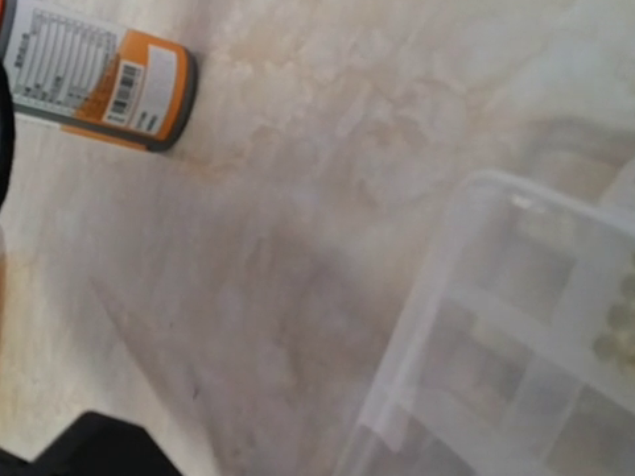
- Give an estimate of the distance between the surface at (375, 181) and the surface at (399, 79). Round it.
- 3 centimeters
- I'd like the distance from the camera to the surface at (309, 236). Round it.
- 21 centimeters
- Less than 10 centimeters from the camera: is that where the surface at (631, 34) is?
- no
